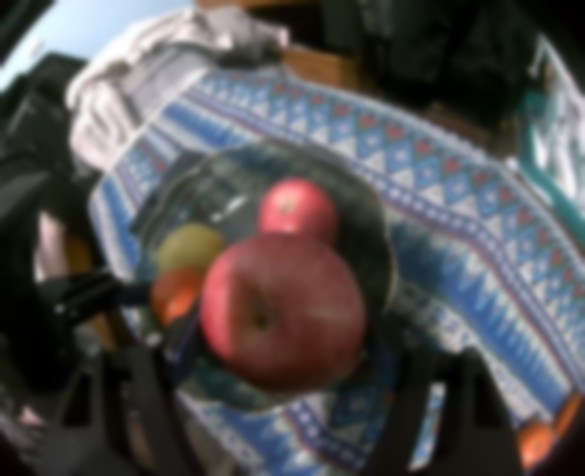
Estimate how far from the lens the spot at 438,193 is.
177 mm.

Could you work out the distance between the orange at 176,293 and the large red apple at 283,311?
95 mm.

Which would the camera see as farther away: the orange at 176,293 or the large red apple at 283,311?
The orange.

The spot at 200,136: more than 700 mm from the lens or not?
No.

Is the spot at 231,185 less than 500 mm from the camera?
Yes.

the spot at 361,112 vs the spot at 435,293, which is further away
The spot at 361,112.

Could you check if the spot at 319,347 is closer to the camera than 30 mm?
No.

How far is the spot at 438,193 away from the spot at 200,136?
338 mm.

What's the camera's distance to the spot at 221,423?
154 mm.

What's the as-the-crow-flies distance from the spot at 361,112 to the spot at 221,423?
365 mm.

